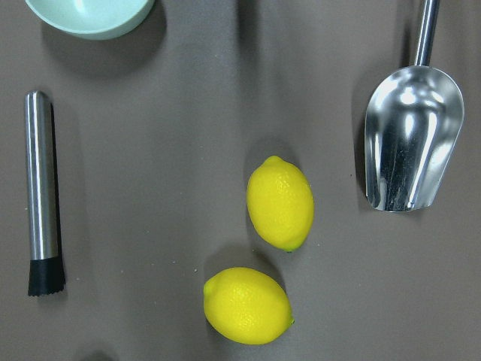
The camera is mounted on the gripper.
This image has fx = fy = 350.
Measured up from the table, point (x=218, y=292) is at 50 mm.
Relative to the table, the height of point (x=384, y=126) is 23 mm.
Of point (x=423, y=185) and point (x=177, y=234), point (x=423, y=185) is higher.
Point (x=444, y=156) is 27 mm above the table.
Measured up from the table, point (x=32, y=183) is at 20 mm.
